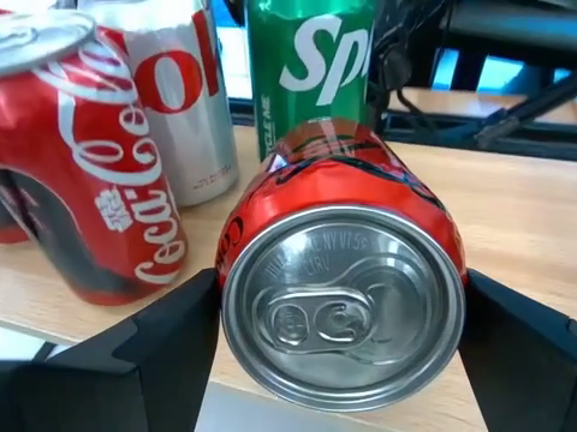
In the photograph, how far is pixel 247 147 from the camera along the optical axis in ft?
0.949

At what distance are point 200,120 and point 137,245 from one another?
0.245ft

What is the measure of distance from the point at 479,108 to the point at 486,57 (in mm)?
170

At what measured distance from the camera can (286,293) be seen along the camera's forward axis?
91 mm

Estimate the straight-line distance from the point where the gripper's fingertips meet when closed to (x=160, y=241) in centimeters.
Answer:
9.6

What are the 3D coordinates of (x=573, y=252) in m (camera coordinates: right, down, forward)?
(0.150, 0.019, 0.205)

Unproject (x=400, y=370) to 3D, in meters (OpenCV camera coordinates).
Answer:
(0.027, 0.037, 0.092)

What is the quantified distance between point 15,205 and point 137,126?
0.054 m

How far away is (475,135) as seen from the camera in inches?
19.14

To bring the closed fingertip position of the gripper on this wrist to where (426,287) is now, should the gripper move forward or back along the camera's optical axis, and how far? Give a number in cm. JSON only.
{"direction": "back", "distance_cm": 2.3}

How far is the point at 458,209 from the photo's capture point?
0.233 m

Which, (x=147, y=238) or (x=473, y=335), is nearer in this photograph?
(x=473, y=335)

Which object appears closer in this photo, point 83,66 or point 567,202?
point 83,66

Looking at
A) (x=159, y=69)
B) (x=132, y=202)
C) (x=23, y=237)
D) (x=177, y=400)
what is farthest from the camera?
(x=23, y=237)

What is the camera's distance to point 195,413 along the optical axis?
8.5cm

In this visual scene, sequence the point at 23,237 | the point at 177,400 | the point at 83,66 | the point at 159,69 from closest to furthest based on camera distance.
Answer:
the point at 177,400 < the point at 83,66 < the point at 159,69 < the point at 23,237

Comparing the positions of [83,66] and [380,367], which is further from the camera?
[83,66]

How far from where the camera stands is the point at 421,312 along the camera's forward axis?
0.088 m

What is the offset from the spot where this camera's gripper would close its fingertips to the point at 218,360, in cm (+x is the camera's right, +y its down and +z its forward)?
(-3.9, 4.4, 6.3)

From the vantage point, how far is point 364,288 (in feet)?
0.293

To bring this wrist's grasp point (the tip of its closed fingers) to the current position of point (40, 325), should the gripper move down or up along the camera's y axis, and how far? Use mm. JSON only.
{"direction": "down", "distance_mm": 34}

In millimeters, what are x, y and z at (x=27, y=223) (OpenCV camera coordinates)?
(-102, 3, 148)

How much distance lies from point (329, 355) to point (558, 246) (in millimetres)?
177

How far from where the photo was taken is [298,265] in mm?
89

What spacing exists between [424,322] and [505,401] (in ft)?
0.074

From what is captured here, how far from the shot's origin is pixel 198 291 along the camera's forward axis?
0.090 meters
